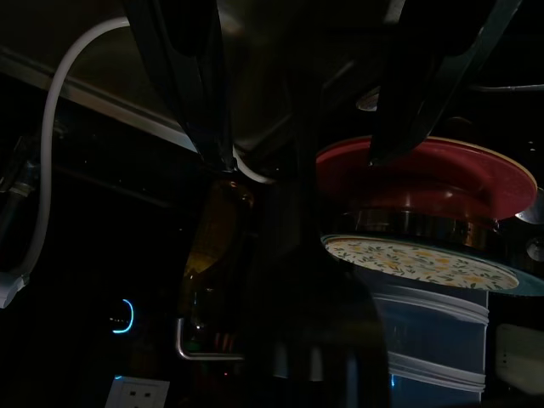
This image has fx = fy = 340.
**Question:** Work out how far pixel [88, 22] is from the red plate at [425, 174].
[A] 17.6 inches
[B] 25.3 inches
[C] 12.2 inches
[D] 8.5 inches
**Answer:** [A] 17.6 inches

**Question:** Work out how far pixel [297, 363] is from pixel [410, 252].
[A] 4.7 inches
[B] 10.0 inches
**Answer:** [B] 10.0 inches

**Question:** Work out how far pixel [286, 124] is from pixel [537, 215].
[A] 7.8 inches
[B] 12.1 inches
[C] 18.7 inches
**Answer:** [B] 12.1 inches

**Question:** Work out how far pixel [505, 280] is from pixel [529, 293].
[A] 1.7 inches
[B] 3.4 inches
**Answer:** [A] 1.7 inches

**Question:** Has pixel [537, 215] got more than 10 inches of space between it and the camera?
[A] Yes
[B] No
**Answer:** [A] Yes

**Question:** For this image, determine the depth of the red plate at [425, 174].
[A] 6.3 inches
[B] 13.0 inches
**Answer:** [B] 13.0 inches

**Question:** Depth estimate for pixel [505, 280], please.
[A] 4.5 inches
[B] 13.5 inches
[C] 7.8 inches
[D] 23.4 inches
**Answer:** [B] 13.5 inches

